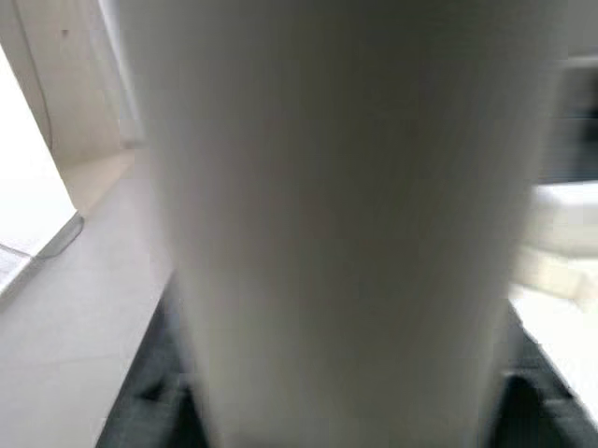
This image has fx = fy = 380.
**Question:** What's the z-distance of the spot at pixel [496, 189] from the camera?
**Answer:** 4.3 centimeters

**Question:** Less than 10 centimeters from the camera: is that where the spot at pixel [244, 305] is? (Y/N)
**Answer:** Y

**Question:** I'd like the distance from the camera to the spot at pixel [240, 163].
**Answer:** 4.4 centimeters

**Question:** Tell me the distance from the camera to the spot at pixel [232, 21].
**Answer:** 3.7 centimeters

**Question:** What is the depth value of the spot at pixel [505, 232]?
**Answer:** 4.7 centimeters

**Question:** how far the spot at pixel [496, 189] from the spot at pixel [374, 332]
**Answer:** 2.4 centimeters

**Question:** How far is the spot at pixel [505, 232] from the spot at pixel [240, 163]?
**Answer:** 3.4 centimeters

